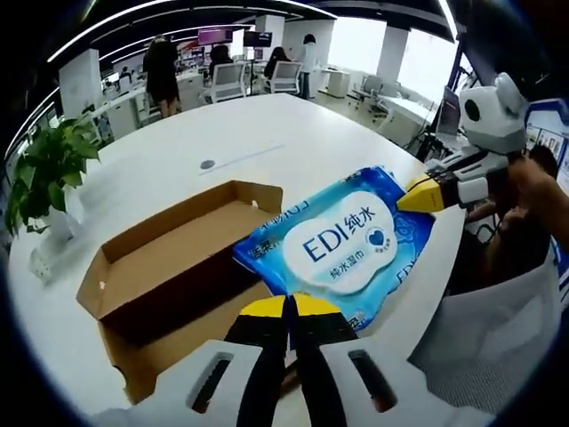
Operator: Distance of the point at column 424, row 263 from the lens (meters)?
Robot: 0.308 meters
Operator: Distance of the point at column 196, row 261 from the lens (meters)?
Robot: 0.190 meters
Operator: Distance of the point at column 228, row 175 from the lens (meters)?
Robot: 0.427 meters
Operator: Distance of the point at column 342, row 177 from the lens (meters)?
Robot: 0.462 meters
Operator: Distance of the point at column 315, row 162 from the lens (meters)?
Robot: 0.496 meters
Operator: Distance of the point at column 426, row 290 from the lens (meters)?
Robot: 0.268 meters
